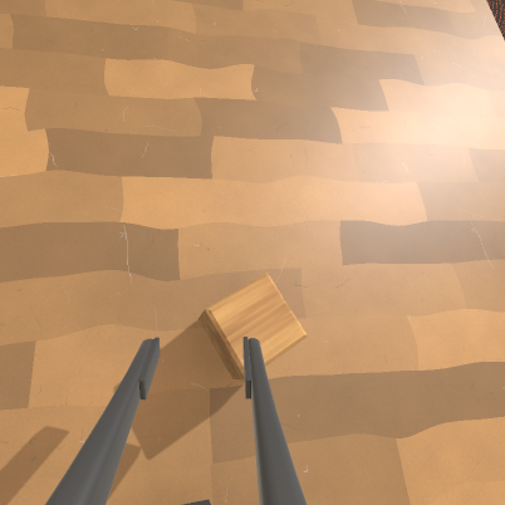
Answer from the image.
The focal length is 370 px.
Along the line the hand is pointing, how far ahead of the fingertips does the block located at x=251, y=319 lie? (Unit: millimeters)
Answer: about 9 mm
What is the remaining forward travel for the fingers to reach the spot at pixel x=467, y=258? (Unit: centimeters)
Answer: about 7.3 cm
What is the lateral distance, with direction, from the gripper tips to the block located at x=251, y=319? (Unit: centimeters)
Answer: 1.8 cm right
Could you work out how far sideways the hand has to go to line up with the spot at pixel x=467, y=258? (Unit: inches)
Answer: 5.4 in right
